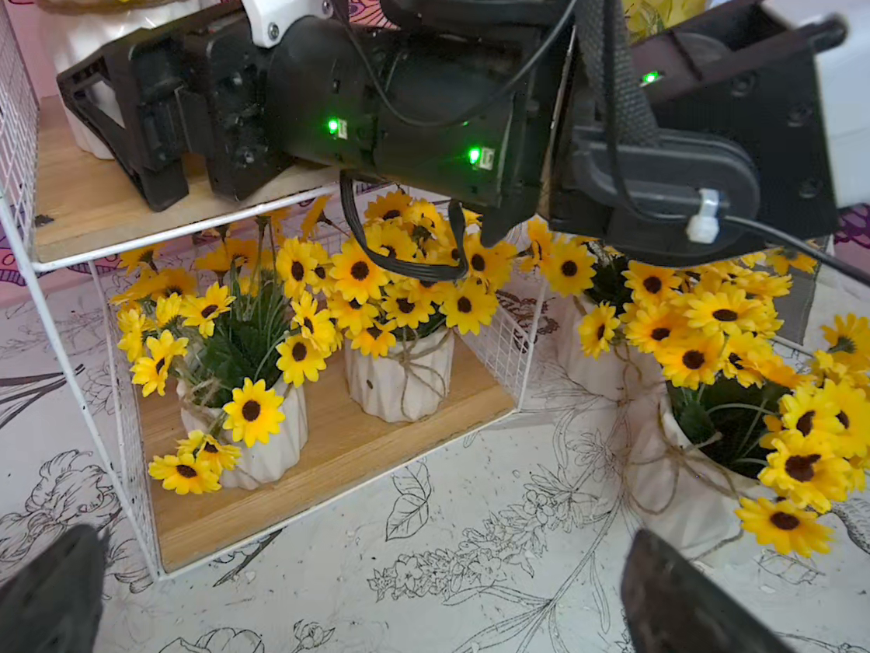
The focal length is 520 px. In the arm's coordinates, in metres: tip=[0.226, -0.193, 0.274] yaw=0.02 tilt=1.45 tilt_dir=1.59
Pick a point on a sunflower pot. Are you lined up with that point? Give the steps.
Sunflower pot: at (396, 385)
Going straight down, the gripper lands: below the picture
Gap right in the picture ≈ 0.024 m
Gap up in the picture ≈ 0.239 m
Picture right, in the arm's axes = (cos(yaw), sin(yaw)) = (cos(0.02), sin(0.02)) = (1.000, 0.020)
Picture up, in the arm's axes = (-sin(yaw), cos(yaw)) = (-0.020, 1.000)
Move = gap right × picture right + gap up × picture up = 0.024 × (1.000, 0.020) + 0.239 × (-0.020, 1.000) = (0.019, 0.239) m
Target = tip + move = (0.226, -0.193) + (0.019, 0.239) = (0.245, 0.046) m
Length of the move = √(0.019² + 0.239²) = 0.240 m
Lined up (within 0.02 m)? 0.240 ≥ 0.02, so no
